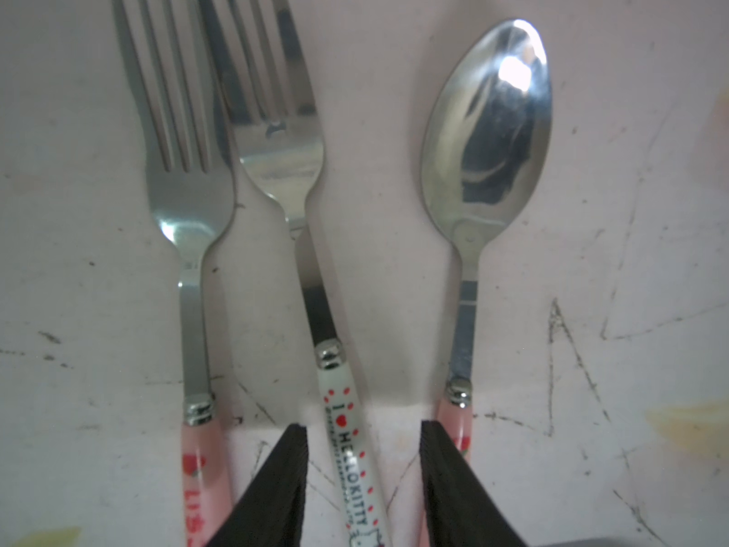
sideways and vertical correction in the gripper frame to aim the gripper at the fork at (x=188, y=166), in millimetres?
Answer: Left by 48 mm / up by 73 mm
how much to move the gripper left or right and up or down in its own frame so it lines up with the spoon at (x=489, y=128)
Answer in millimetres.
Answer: Right by 33 mm / up by 82 mm
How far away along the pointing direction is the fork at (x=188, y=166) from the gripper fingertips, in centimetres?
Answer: 2.4 cm
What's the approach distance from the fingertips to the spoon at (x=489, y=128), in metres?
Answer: 0.027 m
